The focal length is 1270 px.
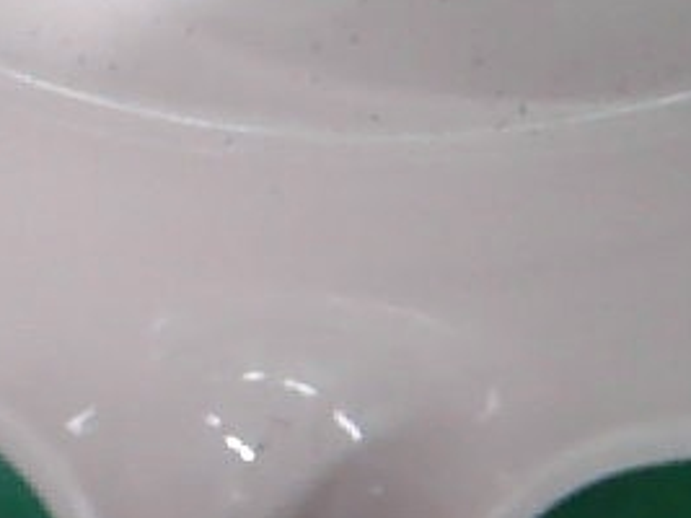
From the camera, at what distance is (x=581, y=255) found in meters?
0.120

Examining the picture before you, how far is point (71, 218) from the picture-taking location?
5.15 inches

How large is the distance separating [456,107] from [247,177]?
0.089 ft

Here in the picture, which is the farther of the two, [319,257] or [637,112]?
[637,112]

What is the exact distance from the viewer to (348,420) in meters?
0.109

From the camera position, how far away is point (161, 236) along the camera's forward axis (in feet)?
0.437

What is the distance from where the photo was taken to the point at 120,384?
11.1 cm

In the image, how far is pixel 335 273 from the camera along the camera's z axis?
0.121 m

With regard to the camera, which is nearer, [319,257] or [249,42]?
[319,257]

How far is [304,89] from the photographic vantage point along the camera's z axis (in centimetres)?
15.4

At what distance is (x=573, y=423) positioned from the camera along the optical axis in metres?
0.103

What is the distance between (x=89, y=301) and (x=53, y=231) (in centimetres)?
1.0

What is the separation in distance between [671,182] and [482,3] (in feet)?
0.117

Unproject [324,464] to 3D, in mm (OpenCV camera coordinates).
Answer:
(-2, 17, 103)

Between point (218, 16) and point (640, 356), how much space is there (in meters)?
0.070

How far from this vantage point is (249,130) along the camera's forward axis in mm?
154

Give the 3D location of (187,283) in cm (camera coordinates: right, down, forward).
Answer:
(-1.5, 0.2, 12.0)

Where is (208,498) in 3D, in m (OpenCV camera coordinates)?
(-0.011, 0.020, 0.103)

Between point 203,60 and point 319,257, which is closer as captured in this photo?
point 319,257

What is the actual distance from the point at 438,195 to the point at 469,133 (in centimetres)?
1.4

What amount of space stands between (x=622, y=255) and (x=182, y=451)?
1.74 inches
